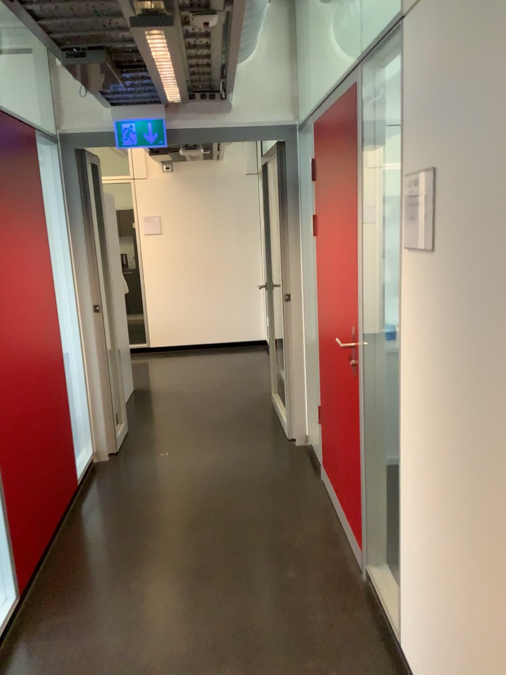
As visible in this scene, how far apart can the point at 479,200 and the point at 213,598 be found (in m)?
2.00

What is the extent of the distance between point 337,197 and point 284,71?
1.52 m

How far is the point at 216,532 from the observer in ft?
9.56

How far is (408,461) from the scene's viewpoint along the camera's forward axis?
1.73m

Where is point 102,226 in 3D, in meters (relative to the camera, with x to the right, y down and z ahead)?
(-1.10, -0.76, 4.13)

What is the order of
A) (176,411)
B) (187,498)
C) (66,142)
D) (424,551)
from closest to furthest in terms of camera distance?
(424,551) → (187,498) → (66,142) → (176,411)

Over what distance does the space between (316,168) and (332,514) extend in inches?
70.7

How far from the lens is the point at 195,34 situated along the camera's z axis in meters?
2.22

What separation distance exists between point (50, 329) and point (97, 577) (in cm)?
124

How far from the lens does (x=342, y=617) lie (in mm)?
2258

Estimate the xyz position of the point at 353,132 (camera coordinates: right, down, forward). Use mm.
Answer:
(414, -811, 2285)

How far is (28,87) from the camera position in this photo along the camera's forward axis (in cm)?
334

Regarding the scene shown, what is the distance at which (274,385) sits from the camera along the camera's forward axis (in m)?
4.41

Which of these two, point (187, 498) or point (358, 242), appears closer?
point (358, 242)

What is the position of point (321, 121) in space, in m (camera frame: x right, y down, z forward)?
(0.30, -0.90, 2.41)

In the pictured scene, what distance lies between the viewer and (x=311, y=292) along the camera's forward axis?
11.8ft

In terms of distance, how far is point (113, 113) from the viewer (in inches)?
138

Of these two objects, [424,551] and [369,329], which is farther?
[369,329]

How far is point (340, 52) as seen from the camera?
3252 mm

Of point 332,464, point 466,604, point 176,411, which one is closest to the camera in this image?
point 466,604

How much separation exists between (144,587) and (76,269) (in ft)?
6.60

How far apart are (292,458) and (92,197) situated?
2299 millimetres

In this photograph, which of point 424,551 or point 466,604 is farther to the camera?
point 424,551
